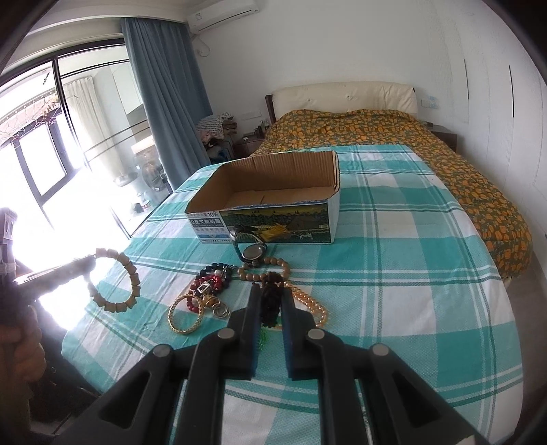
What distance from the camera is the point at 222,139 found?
227.7 cm

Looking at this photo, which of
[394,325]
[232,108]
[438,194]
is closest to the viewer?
[394,325]

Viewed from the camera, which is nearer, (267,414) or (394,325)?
(267,414)

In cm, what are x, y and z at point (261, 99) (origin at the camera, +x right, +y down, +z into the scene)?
(-10.2, -169.1, 218.3)

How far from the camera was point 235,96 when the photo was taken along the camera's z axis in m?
2.222

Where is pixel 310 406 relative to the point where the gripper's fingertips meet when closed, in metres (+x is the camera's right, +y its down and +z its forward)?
(0.043, 0.144, 0.037)

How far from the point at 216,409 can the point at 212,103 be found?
3053 millimetres

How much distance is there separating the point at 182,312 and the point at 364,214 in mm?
375

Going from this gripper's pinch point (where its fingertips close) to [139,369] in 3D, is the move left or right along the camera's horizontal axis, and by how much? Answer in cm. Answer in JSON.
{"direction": "left", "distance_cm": 4.4}

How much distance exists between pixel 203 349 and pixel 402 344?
0.235 meters

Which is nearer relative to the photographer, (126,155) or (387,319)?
(387,319)

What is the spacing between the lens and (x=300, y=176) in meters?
0.490

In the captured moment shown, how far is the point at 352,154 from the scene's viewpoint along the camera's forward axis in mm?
620

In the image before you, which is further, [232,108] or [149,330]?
[232,108]

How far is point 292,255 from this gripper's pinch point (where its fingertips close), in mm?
222

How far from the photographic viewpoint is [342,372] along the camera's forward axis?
52mm

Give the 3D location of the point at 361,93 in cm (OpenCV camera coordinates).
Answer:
(98.9, -153.9, 170.6)

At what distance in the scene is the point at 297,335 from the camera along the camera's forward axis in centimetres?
7.7

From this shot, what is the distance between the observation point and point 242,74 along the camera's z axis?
6.567 ft

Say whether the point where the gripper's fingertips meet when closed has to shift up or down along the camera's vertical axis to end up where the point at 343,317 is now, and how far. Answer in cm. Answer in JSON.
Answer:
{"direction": "down", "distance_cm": 6.6}

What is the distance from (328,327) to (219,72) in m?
2.924

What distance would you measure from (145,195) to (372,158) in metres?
3.004

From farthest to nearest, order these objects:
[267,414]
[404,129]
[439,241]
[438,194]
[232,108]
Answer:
[232,108], [404,129], [438,194], [439,241], [267,414]

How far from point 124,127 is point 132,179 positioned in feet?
2.704

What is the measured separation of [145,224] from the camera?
0.601 meters

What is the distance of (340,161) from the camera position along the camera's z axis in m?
0.587

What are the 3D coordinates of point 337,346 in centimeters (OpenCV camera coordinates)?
(2.4, 3.9, 6.5)
